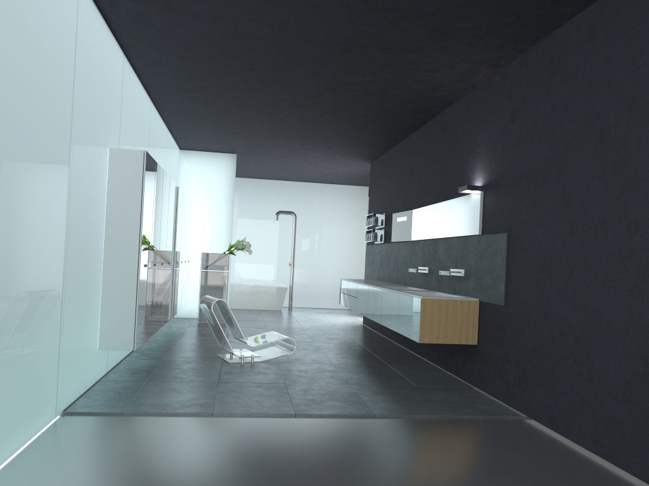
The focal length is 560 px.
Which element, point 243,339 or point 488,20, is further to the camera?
point 243,339

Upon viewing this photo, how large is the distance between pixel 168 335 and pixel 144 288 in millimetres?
3598

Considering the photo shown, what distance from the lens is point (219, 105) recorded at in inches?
345

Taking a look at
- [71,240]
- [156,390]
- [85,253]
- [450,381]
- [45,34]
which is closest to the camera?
[45,34]

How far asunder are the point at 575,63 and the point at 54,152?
4.53 metres

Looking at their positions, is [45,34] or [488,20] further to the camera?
[488,20]

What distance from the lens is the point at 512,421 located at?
17.9 feet

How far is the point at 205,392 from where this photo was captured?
5.94 meters

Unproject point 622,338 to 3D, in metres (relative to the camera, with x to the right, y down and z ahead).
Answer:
(2.26, 0.63, 4.25)

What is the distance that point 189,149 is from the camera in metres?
12.5

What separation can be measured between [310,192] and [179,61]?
33.2 feet

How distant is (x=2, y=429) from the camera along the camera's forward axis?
12.1 ft

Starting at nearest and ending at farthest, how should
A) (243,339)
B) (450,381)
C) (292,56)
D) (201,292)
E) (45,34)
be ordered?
(45,34), (292,56), (450,381), (243,339), (201,292)

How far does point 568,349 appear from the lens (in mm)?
4948

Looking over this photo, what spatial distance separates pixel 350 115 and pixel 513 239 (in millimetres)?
3904

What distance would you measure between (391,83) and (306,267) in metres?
10.0

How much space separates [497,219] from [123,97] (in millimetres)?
4657

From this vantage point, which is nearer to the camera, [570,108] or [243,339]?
[570,108]

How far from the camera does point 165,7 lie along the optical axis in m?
5.35

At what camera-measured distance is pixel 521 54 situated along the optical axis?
19.9 ft

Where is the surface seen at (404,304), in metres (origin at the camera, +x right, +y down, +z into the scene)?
(1.04, 0.65, 7.38)

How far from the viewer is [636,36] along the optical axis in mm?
4273

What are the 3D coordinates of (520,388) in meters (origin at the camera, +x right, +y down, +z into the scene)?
(2.00, 1.36, 5.74)
